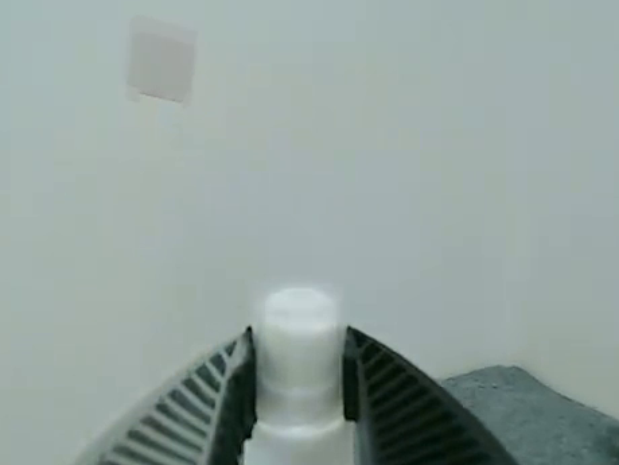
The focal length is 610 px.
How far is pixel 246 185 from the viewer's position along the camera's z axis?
60.5 cm

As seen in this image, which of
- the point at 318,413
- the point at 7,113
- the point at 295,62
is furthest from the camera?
the point at 295,62

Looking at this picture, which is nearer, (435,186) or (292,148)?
(292,148)

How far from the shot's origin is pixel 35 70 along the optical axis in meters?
0.482

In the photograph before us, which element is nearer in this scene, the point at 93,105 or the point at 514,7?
the point at 93,105

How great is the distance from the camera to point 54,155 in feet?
1.644

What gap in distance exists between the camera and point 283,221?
638 millimetres

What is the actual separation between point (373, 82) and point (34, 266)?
0.389 meters

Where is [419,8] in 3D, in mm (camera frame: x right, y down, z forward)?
(124, -252, 685)

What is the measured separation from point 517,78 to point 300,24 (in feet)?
1.143

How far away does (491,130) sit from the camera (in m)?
0.797

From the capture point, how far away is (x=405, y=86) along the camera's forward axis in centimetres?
69.8

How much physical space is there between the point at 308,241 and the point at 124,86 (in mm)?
247

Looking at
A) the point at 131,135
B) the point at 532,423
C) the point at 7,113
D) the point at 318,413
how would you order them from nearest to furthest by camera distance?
the point at 318,413, the point at 7,113, the point at 131,135, the point at 532,423

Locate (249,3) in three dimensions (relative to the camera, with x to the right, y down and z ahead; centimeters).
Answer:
(-5.5, -21.3, 57.1)

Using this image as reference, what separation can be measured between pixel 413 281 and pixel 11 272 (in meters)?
0.459

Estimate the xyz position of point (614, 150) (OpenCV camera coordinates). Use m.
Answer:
(0.378, -0.102, 0.743)

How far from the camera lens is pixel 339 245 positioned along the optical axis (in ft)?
2.256

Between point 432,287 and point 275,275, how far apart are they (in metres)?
0.247

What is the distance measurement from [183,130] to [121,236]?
0.110 m

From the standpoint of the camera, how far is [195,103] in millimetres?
561

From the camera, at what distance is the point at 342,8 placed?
0.629 metres

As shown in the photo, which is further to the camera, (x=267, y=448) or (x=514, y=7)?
(x=514, y=7)
